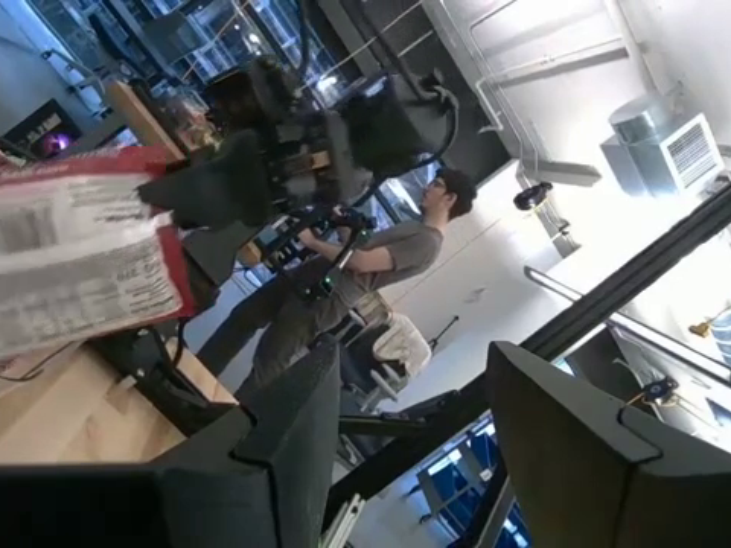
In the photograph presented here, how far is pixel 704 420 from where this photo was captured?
4595 mm

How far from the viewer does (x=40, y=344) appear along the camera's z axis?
298mm

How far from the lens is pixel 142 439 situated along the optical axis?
525 millimetres

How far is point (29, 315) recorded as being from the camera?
0.944 ft

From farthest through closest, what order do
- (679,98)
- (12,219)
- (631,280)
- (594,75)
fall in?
(594,75)
(679,98)
(631,280)
(12,219)

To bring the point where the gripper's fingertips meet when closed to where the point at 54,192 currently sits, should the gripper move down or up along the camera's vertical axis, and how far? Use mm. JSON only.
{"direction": "up", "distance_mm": 65}

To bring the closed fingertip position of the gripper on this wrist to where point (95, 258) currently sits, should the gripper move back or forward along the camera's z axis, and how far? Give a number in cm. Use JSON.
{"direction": "forward", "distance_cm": 17.4}

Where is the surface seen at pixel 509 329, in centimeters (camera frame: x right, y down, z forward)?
(147.7, 56.9, 501.7)

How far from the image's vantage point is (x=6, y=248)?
27.0 centimetres

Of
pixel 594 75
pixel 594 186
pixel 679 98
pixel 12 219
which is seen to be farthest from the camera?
pixel 594 186

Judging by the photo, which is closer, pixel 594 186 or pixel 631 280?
pixel 631 280

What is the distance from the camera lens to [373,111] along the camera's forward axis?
1.213 ft

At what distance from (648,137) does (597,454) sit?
335.9 centimetres

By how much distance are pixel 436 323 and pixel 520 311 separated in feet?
2.887

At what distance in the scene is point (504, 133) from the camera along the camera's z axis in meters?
5.070

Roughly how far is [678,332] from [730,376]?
0.531 m

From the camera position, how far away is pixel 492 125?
17.048 ft

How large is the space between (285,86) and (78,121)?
235.4cm

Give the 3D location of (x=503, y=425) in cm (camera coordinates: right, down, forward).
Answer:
(2.7, 2.9, 9.5)

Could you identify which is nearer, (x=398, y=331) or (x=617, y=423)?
(x=617, y=423)

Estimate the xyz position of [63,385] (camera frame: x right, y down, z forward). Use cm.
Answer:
(-28.9, 10.7, 47.4)

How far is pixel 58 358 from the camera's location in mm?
495

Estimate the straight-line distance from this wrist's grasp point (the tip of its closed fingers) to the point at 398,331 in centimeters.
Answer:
348.1

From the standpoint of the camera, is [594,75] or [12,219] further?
[594,75]

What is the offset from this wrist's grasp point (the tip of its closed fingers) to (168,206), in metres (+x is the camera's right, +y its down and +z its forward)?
(-0.133, -0.062, 0.195)

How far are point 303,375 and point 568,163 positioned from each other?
15.946ft

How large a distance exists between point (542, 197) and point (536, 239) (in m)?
0.440
